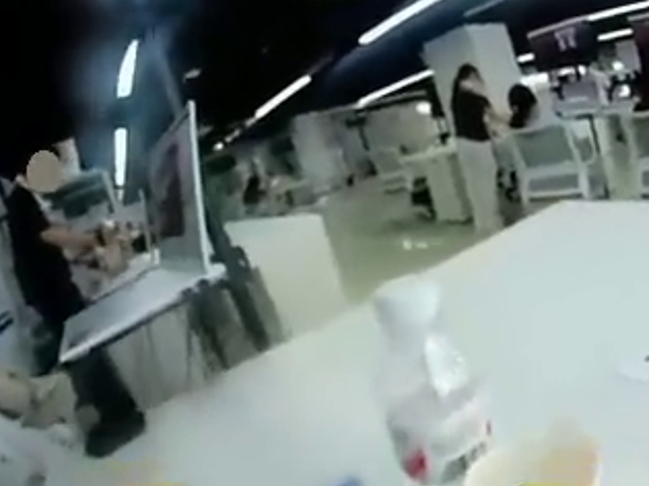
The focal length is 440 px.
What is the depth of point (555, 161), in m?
2.542
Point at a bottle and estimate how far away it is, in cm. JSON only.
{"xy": [437, 423], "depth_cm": 21.4}
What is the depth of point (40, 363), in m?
3.441
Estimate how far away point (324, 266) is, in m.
2.213
